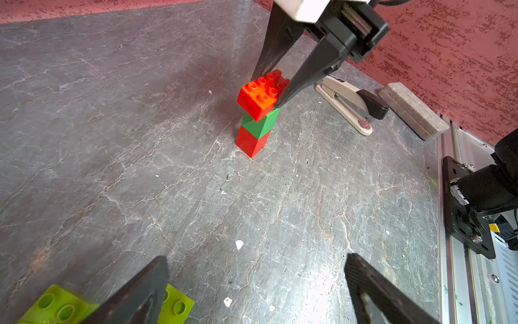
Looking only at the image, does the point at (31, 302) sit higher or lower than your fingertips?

lower

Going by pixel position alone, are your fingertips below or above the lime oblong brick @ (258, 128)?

below

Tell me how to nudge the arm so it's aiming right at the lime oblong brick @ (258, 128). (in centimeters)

right 0.1 cm, then up 1.8 cm

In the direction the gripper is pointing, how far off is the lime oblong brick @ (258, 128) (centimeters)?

15.7 cm

